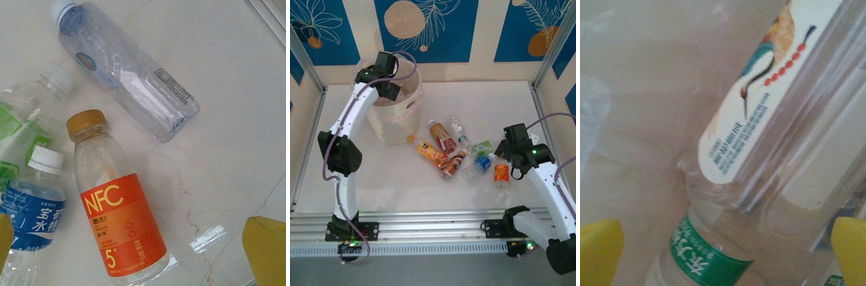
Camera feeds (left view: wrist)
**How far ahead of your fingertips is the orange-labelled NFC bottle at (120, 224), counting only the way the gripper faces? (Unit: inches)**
2.9 inches

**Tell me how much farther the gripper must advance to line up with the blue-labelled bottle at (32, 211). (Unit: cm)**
8.1 centimetres

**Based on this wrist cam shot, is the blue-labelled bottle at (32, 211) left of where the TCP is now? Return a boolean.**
true

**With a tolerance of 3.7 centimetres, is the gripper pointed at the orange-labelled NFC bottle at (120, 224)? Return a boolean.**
false

